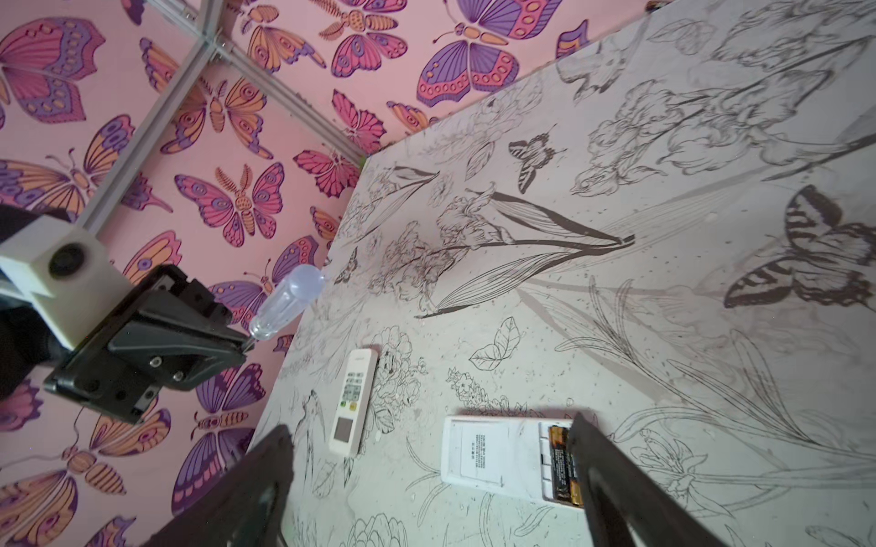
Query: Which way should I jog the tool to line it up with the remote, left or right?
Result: Left
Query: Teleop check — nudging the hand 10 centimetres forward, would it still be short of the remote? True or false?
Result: True
